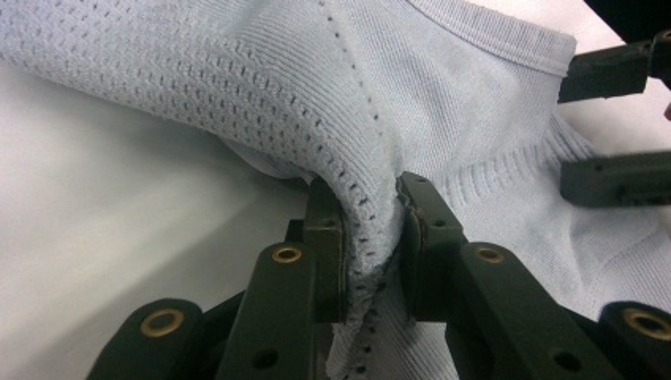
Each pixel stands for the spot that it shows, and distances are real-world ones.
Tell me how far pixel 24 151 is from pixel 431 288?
0.392 feet

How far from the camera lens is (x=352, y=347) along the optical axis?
87 mm

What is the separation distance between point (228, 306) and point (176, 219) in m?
0.05

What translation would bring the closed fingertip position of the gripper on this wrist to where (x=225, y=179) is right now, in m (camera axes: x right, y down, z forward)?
(-0.048, -0.011, 0.005)

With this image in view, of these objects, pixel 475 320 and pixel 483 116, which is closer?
pixel 475 320

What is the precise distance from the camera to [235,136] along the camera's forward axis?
0.09 meters

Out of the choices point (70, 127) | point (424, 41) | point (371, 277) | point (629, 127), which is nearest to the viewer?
point (371, 277)

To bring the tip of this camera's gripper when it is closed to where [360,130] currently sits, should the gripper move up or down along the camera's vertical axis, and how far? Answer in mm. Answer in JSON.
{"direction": "up", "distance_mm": 23}

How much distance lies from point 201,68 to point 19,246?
69mm

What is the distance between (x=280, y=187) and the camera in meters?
0.11

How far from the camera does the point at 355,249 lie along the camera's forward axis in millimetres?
83

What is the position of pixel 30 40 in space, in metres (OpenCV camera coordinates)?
(-0.073, -0.036, 0.082)

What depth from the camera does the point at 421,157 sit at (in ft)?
0.42

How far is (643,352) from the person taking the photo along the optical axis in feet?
0.17

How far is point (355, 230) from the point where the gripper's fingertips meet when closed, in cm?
3.1

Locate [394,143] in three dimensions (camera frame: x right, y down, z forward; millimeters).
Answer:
(19, -15, 112)

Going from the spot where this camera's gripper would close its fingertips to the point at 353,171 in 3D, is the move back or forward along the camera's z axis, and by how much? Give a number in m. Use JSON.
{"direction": "back", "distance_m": 0.032}

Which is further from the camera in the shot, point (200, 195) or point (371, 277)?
point (200, 195)

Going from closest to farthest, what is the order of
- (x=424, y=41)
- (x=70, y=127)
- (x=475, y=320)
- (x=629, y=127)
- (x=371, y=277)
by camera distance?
(x=475, y=320) < (x=371, y=277) < (x=70, y=127) < (x=424, y=41) < (x=629, y=127)

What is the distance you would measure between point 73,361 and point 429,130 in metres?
0.13

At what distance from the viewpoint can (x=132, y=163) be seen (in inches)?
4.29

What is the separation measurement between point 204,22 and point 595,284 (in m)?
0.19

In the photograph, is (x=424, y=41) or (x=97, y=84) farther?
(x=424, y=41)

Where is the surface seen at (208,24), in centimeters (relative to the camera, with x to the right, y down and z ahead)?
(-3.2, -4.2, 8.6)

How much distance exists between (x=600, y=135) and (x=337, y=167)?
220 mm

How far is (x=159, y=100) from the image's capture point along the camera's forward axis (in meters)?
0.08

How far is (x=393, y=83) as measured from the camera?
13.1 centimetres
